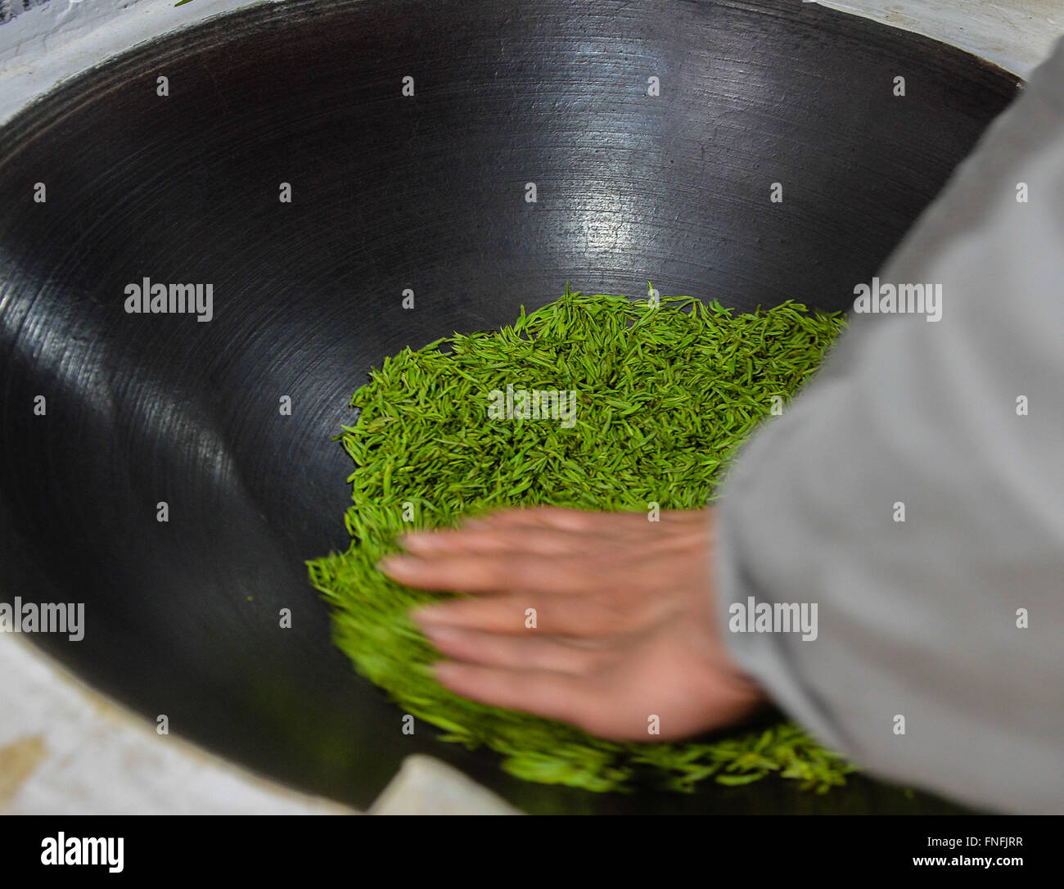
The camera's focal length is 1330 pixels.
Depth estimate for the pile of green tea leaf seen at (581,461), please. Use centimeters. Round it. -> 59 centimeters.
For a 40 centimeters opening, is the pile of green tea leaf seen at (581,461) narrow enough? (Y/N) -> Y.
